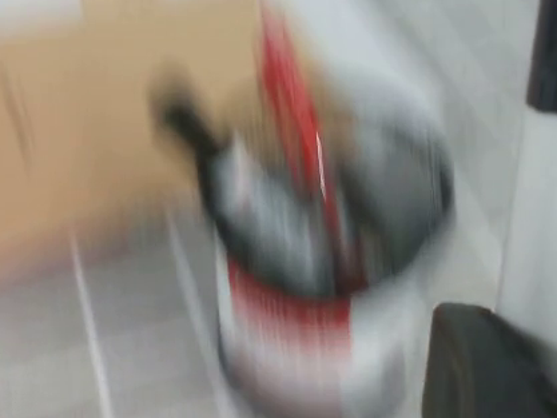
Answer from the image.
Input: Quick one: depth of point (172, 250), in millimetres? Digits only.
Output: 431
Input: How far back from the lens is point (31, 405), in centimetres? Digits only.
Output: 36.6
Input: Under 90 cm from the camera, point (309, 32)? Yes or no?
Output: Yes
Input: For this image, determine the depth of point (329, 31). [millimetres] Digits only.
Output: 580
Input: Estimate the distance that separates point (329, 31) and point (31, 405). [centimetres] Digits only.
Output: 33.8
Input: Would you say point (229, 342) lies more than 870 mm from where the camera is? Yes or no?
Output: No
